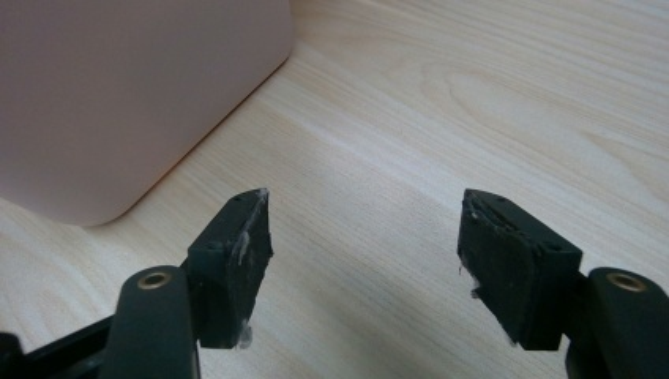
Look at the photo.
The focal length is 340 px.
how far away is the spot at column 54, row 239 from the camera in this shot
Use mm.
Answer:
146mm
Give me the depth of the spot at column 289, row 90. Use mm.
Answer:
179mm
Let me know the depth of the spot at column 407, row 92. Use mm.
Answer:
175mm
